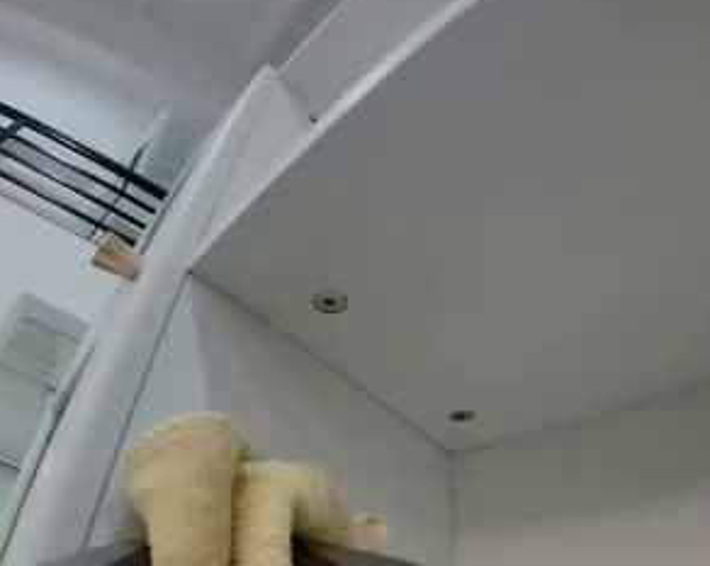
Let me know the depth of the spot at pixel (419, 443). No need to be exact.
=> 24cm
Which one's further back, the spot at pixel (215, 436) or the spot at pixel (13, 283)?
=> the spot at pixel (13, 283)
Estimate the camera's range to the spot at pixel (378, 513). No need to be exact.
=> 18cm
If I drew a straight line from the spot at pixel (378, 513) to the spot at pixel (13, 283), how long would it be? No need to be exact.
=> 183cm
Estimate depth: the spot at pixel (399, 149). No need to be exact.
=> 12cm
